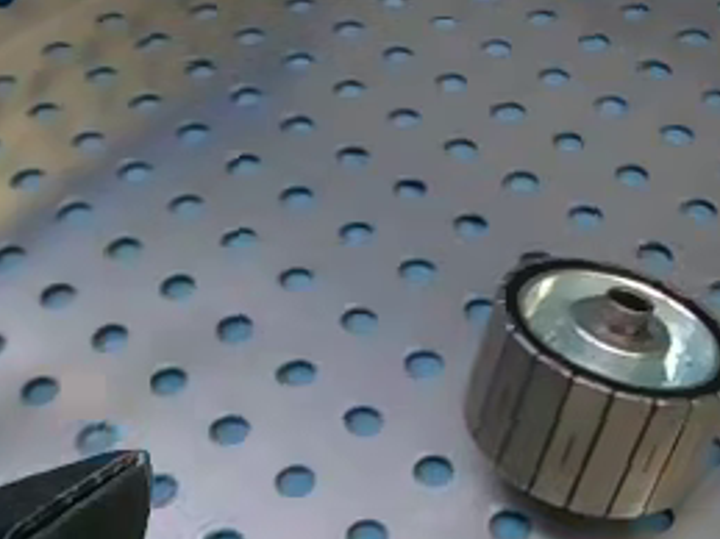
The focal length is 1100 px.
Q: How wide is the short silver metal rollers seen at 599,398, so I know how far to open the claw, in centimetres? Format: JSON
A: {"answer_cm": 3.6}
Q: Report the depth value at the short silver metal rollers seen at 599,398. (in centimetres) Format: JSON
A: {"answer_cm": 15.3}
